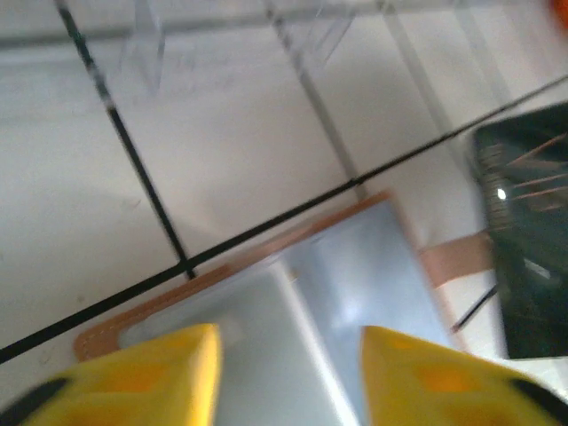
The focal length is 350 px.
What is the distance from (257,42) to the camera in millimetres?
178

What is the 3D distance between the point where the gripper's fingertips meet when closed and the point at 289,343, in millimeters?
45

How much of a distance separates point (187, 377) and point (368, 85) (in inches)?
7.71

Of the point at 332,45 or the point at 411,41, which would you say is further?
the point at 411,41

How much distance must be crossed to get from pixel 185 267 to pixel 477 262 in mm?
159

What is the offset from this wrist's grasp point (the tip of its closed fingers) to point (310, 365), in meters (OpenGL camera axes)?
(0.010, -0.025, -0.045)

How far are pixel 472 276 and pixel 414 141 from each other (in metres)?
0.091

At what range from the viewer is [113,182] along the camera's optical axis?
129mm

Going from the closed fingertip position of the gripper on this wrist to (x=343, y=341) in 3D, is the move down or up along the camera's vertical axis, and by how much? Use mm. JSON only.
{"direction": "down", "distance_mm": 20}

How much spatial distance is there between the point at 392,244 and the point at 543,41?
35.3 cm

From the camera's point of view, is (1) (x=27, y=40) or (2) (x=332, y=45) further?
(2) (x=332, y=45)

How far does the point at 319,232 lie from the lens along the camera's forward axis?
6.38 inches

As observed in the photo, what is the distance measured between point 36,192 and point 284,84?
12.0 centimetres

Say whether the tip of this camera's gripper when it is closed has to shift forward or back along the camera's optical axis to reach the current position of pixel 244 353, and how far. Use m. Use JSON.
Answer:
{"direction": "forward", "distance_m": 0.034}

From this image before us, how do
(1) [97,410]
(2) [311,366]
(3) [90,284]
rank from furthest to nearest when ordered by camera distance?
1. (2) [311,366]
2. (3) [90,284]
3. (1) [97,410]

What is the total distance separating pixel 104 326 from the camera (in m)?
0.116

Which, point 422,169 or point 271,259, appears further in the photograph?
point 422,169

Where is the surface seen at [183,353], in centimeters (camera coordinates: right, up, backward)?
(-2.1, -3.0, -7.4)

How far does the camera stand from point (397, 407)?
64 millimetres

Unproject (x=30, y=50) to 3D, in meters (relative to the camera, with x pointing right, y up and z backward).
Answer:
(-0.091, 0.059, -0.125)

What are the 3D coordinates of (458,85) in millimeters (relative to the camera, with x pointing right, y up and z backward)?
(133, 98, -263)

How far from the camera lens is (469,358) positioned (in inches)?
2.83

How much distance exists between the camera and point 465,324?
201 millimetres

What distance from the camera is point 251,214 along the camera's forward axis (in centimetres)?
15.3

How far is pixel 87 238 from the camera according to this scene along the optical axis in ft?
0.395

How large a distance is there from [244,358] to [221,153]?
0.084 metres

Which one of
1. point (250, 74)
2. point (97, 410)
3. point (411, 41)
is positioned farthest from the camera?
point (411, 41)
